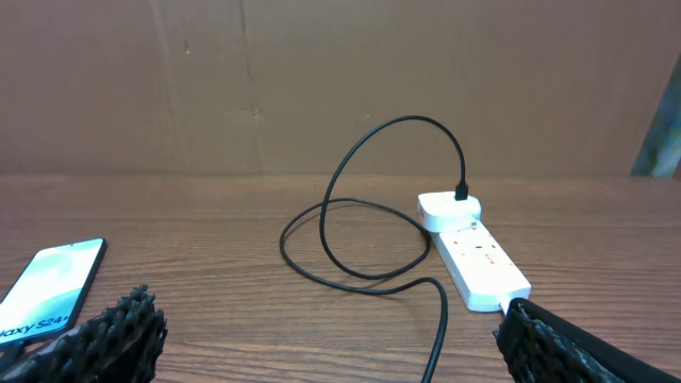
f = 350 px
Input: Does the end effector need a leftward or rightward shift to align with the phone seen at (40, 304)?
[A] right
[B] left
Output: [B] left
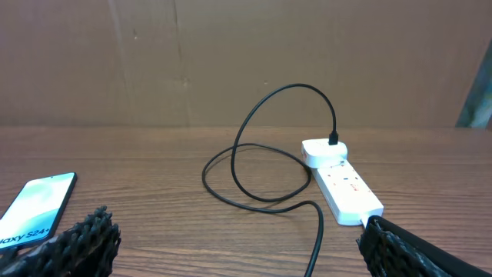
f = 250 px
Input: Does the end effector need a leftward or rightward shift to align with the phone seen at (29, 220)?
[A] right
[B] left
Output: [B] left
